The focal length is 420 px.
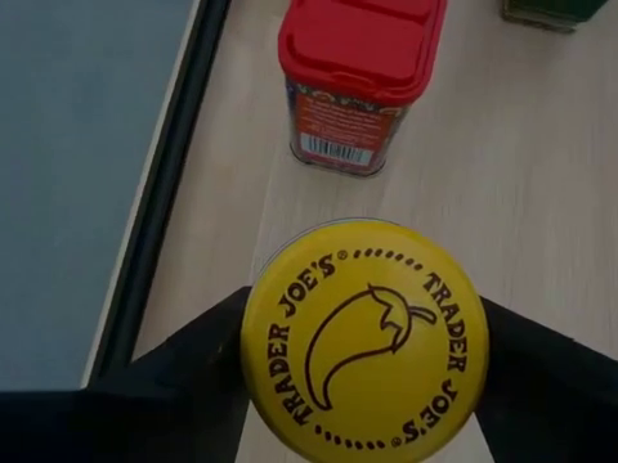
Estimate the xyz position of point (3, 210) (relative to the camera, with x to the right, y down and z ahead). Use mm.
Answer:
(-811, -56, 1123)

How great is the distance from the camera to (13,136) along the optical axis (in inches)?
45.70

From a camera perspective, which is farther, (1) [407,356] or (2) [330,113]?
(2) [330,113]

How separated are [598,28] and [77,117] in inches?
49.81

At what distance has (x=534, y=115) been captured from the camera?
19.1cm

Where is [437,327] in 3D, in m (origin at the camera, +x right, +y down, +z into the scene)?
(0.023, 0.017, 0.074)

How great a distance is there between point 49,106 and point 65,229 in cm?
35.9

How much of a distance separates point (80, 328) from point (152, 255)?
906mm

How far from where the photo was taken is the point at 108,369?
301 mm

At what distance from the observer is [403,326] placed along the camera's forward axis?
73 millimetres

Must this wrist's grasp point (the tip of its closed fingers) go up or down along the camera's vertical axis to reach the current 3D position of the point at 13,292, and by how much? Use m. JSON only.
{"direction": "down", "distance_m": 0.137}

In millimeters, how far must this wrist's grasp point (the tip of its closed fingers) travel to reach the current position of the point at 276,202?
87

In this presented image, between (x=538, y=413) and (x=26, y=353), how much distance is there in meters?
1.269

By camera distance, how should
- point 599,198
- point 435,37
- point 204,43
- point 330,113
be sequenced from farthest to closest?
point 204,43, point 599,198, point 330,113, point 435,37

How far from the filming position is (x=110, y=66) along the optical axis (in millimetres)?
1200

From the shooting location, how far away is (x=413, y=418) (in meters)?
0.073

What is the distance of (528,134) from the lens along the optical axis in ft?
0.621

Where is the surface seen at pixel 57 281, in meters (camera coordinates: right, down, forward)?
(-0.650, 0.128, 1.090)

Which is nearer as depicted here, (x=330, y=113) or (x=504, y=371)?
(x=504, y=371)

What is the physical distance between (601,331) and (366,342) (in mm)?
155

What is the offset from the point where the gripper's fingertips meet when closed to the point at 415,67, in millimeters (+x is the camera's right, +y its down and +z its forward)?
(17, -68, 11)

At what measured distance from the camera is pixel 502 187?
7.27 inches

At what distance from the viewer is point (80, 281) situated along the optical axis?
1090 millimetres

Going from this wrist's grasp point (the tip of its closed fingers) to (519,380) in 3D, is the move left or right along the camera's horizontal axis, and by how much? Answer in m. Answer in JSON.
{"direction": "right", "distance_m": 0.024}

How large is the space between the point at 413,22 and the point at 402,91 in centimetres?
2.1

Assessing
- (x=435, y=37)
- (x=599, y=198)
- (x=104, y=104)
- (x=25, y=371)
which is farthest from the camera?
(x=104, y=104)

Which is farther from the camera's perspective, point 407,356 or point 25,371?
point 25,371
